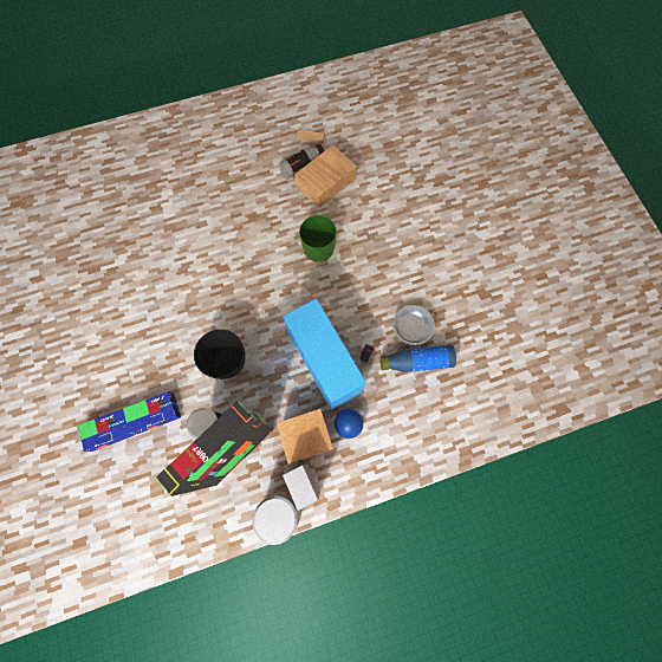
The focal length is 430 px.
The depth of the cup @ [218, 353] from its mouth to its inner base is 8.2 cm.
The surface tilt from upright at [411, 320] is 89 degrees.
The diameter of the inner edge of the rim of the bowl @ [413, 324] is 7.9 cm.
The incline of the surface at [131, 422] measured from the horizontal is 0 degrees.
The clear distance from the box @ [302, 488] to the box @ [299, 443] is 1.0 cm.
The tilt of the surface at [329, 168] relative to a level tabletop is 0 degrees.
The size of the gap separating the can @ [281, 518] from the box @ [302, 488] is 0.8 cm.
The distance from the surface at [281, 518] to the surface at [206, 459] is 19.0 cm.
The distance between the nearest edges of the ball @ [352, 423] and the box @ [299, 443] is 1.5 cm.
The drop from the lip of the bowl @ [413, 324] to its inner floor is 1.9 cm.
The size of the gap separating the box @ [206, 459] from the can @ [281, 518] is 8.5 cm.
